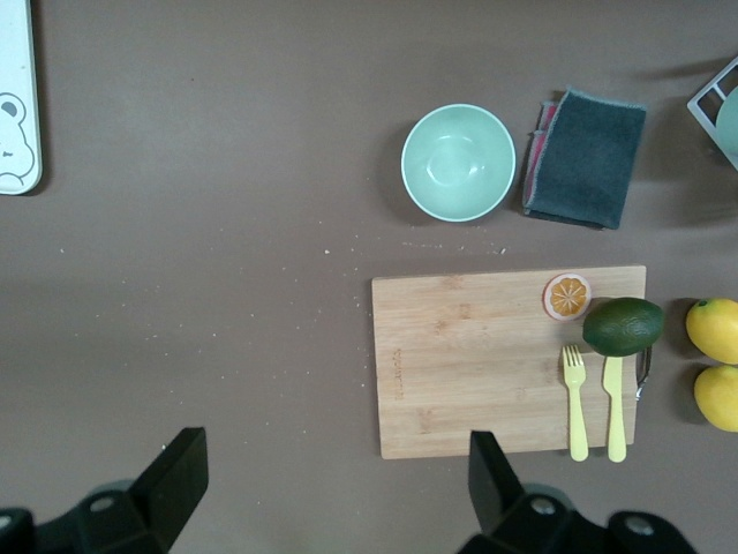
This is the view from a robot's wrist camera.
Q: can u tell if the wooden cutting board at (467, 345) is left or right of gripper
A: right
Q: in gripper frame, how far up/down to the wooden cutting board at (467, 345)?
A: 6.5cm down
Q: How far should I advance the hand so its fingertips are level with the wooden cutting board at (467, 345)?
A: 37.3cm
